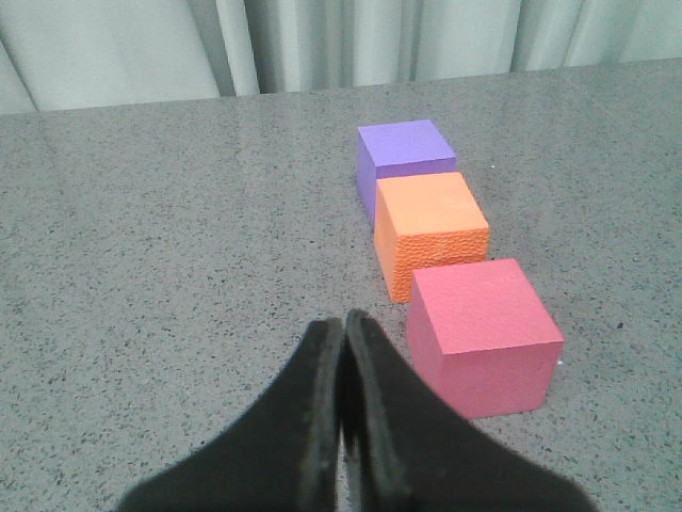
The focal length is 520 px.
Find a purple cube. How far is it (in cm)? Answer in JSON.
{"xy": [408, 148], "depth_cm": 39.0}
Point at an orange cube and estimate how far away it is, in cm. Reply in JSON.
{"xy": [432, 224], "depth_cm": 31.8}
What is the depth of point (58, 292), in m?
0.36
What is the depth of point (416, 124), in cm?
42.1
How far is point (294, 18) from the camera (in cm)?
57.4
